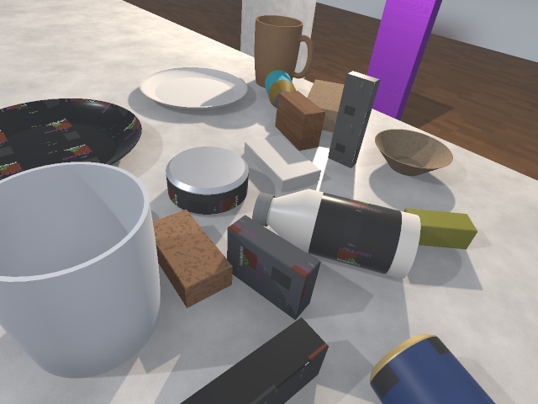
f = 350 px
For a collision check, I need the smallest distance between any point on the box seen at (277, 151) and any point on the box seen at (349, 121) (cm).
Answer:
4 cm
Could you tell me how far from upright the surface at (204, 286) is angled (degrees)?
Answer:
0°
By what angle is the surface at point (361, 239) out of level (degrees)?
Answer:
57°
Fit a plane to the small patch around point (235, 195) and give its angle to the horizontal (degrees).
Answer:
90°
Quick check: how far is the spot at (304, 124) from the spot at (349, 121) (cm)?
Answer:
6 cm
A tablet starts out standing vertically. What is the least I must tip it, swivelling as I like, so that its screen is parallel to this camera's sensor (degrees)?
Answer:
39°
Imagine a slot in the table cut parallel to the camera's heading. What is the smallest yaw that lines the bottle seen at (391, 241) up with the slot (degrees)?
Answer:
78°
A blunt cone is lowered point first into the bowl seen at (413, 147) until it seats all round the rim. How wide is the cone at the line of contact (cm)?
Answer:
9 cm
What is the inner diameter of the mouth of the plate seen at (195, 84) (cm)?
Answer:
17 cm
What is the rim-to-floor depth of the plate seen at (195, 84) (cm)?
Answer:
1 cm
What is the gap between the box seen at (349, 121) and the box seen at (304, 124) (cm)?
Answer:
2 cm
